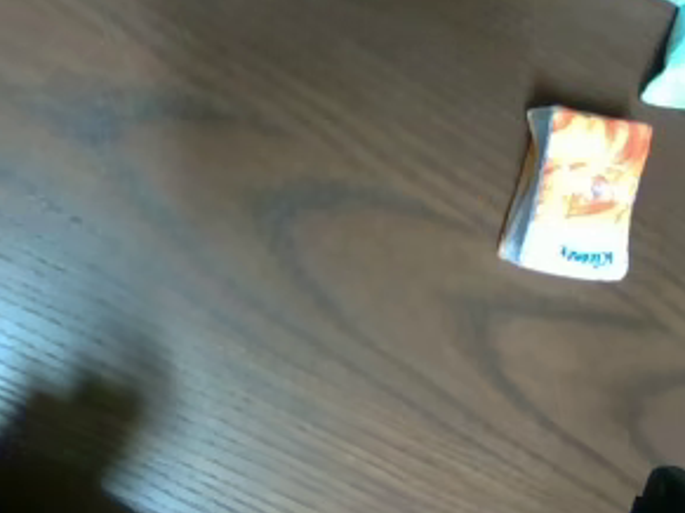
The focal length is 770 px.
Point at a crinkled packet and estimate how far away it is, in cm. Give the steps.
Pixel: (589, 149)
Edges: (560, 273), (591, 116)
Apparent span = √((591 - 560)² + (273 - 116)²) = 160 px
Real span ≈ 7.1 cm
Depth = focal length × real span / apparent span = 770 × 7.1 / 160 = 34.2 cm
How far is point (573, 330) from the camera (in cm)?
37.8
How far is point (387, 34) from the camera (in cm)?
35.1
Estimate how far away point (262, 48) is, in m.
0.342
